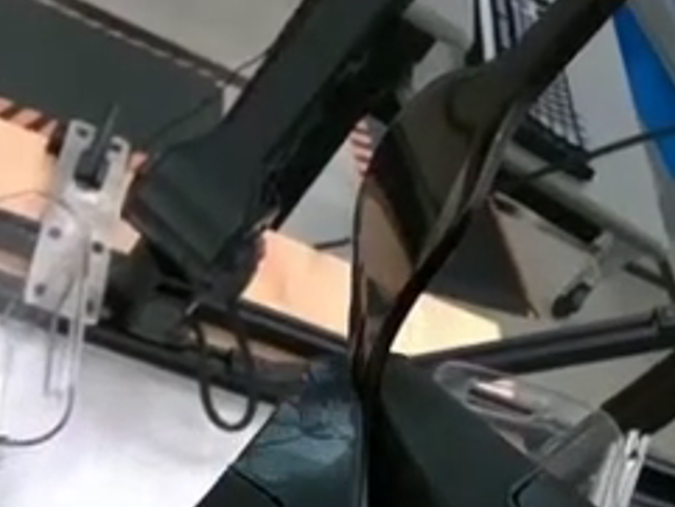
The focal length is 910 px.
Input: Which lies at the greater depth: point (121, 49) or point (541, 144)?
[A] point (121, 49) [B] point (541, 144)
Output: A
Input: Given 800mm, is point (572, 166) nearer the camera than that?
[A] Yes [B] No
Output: B
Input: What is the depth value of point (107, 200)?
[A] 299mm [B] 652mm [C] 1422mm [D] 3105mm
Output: B
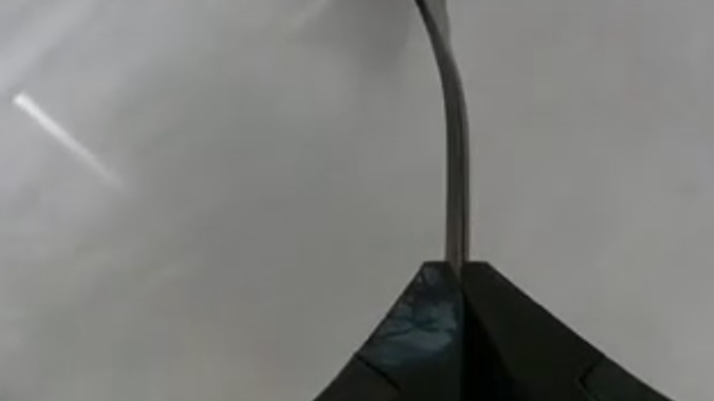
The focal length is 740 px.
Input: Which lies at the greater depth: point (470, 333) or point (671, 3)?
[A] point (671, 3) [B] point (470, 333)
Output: A
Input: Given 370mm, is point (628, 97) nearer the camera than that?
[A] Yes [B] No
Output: A
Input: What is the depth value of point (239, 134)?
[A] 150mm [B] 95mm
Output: A
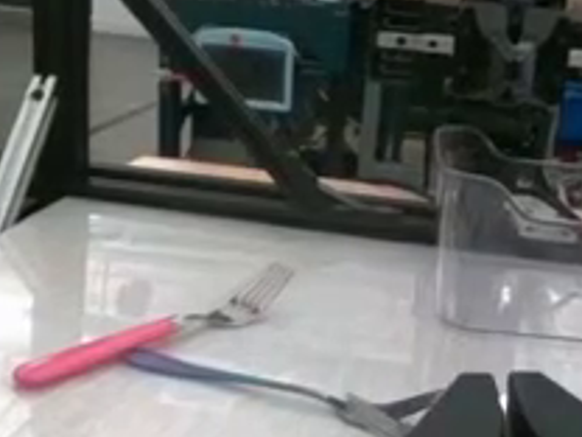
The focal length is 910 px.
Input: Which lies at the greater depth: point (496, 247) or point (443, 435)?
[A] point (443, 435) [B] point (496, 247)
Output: B
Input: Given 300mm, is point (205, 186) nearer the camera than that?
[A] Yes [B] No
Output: B
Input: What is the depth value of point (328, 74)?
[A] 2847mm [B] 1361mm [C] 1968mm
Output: A
